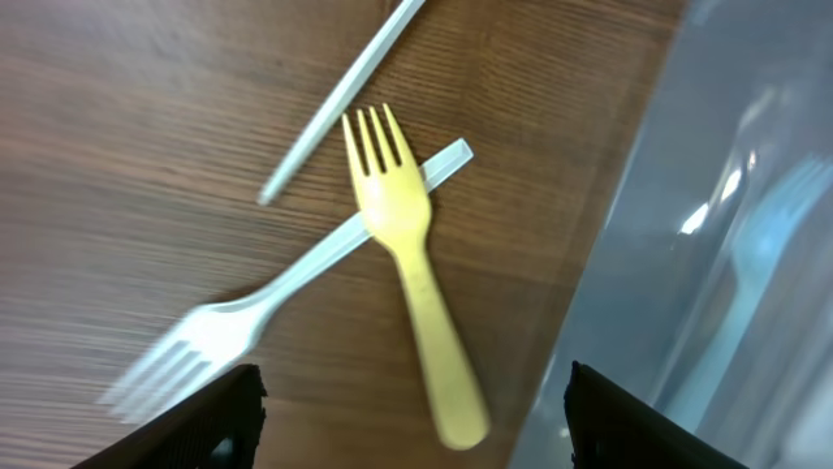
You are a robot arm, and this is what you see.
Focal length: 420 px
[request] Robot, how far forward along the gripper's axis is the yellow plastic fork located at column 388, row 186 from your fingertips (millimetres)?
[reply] About 81mm
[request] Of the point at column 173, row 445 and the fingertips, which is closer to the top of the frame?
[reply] The fingertips
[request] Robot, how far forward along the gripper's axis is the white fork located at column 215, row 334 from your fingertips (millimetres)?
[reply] About 67mm
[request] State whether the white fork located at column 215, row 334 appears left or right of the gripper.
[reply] Left
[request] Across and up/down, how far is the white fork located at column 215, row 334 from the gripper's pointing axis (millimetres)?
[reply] Left by 82mm, down by 40mm
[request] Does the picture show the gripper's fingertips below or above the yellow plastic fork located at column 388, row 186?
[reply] Below
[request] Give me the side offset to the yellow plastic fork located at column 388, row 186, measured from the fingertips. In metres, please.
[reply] Left by 0.010m
